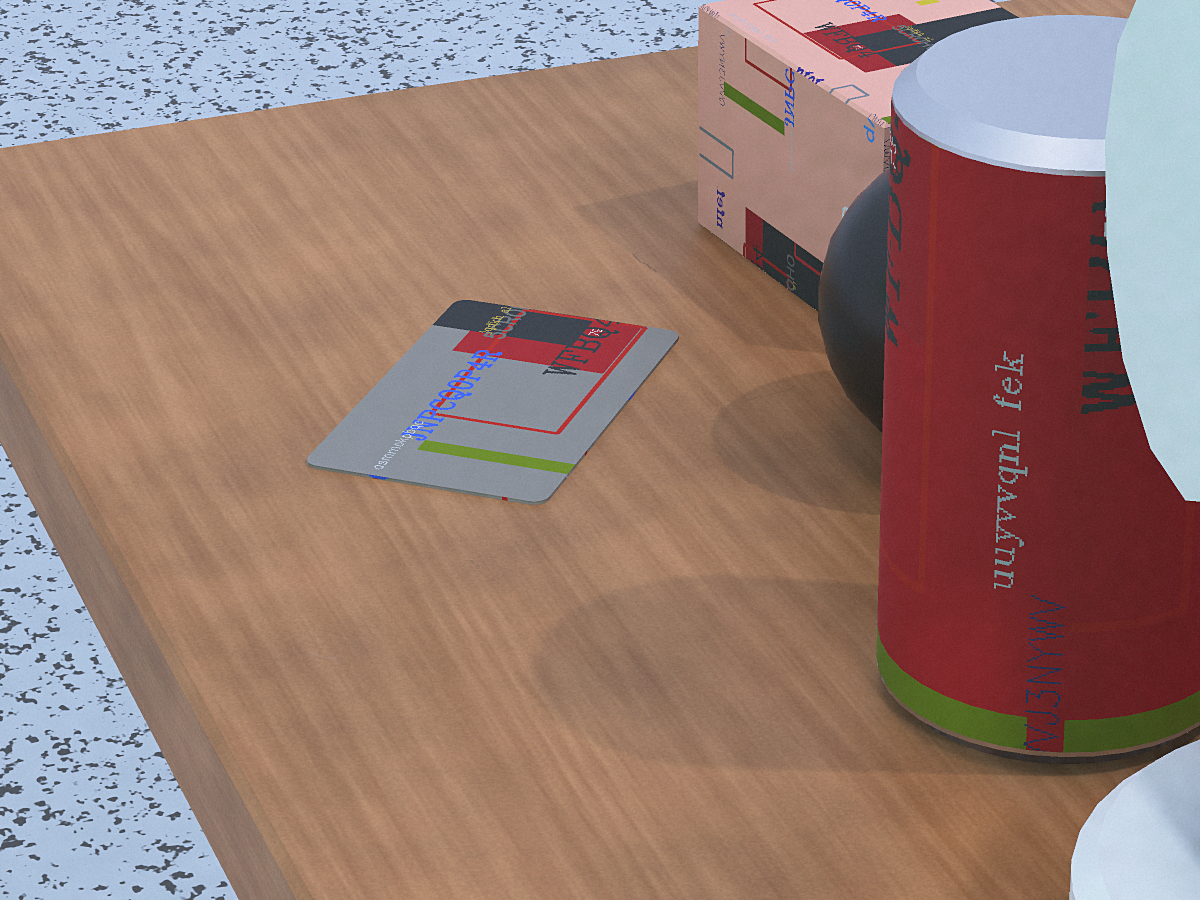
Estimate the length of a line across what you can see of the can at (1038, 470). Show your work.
Actual span ≈ 13.4 cm
Edges: (1038, 16), (1038, 762)
Apparent span = 762 - 16 = 746 px
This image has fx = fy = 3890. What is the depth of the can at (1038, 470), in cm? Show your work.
Distance from the camera = focal length · actual span / apparent span = 3890 · 13.4 / 746 = 69.9 cm
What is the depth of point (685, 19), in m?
3.460
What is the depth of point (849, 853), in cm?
67.8
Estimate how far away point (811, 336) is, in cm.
86.3
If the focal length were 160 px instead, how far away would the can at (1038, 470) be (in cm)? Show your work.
Distance from the camera = focal length · actual span / apparent span = 160 · 13.4 / 746 = 2.9 cm
